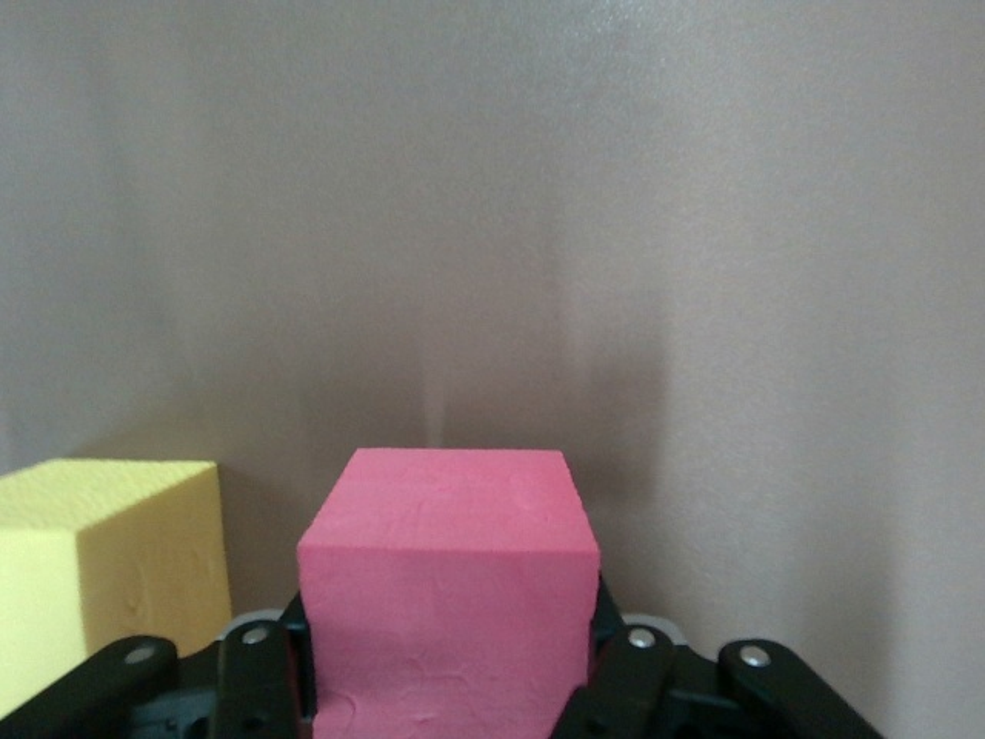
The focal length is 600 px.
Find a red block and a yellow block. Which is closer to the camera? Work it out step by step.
Red block: at (450, 561), depth ≈ 11.4 cm
Yellow block: at (111, 542), depth ≈ 15.1 cm
Comparison: 11.4 < 15.1
Closer to the camera: red block
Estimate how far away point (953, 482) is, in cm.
17.3
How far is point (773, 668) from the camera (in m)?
0.102
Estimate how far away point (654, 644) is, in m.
0.112
